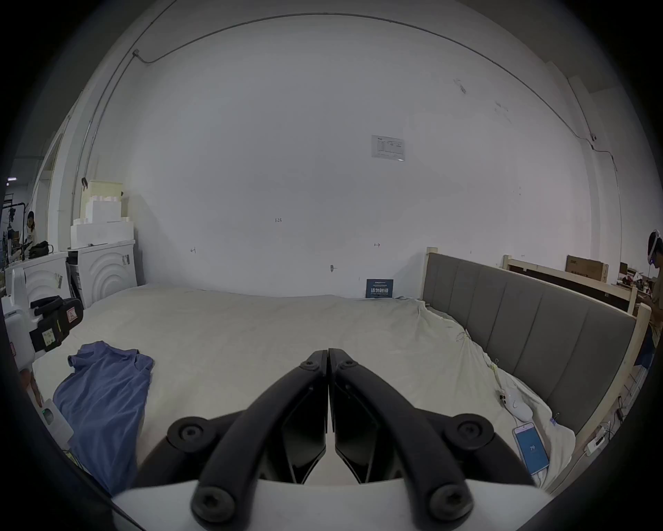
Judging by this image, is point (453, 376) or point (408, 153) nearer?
point (453, 376)

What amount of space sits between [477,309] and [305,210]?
1.033m

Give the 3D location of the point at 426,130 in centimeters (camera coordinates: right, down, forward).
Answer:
(66.8, -95.2, 106.2)

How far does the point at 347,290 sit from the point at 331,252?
0.856 feet

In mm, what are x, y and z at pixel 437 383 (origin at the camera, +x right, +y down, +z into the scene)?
(294, 326, 431)

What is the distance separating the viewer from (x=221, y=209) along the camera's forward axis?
1.129 m

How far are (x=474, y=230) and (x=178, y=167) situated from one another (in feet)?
7.442

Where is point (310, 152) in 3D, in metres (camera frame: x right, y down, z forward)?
(-0.130, -0.707, 1.087)

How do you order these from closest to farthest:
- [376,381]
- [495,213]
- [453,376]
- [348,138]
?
1. [376,381]
2. [453,376]
3. [348,138]
4. [495,213]

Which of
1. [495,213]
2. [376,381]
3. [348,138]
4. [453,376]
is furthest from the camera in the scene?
[495,213]

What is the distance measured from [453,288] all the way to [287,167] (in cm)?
114.9

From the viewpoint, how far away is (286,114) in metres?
1.029

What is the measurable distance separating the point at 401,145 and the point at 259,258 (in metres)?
1.189

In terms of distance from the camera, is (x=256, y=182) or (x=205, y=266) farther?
(x=205, y=266)

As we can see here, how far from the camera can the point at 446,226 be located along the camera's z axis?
1186mm

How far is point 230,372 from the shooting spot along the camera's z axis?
0.462m

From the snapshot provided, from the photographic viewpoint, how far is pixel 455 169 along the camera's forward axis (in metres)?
1.115

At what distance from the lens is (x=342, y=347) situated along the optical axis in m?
0.638

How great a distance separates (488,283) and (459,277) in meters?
0.203

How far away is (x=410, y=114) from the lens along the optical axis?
3.405 feet

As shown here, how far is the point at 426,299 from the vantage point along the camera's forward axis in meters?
1.063

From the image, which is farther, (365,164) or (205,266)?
(205,266)

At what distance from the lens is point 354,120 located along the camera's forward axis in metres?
1.050
